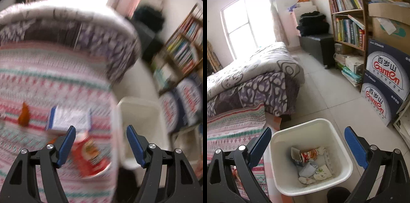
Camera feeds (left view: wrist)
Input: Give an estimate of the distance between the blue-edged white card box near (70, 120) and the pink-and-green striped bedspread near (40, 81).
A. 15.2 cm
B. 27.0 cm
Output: A.
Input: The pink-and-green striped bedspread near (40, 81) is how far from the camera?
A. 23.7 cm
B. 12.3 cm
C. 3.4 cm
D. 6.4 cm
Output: A.
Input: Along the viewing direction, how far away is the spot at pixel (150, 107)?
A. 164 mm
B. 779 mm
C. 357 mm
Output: C.
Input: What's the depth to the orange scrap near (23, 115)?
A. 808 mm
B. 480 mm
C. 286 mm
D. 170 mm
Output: D.
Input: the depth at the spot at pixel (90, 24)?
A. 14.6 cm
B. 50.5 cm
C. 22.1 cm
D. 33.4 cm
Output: D.
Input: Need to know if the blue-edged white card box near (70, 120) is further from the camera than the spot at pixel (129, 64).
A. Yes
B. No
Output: B.
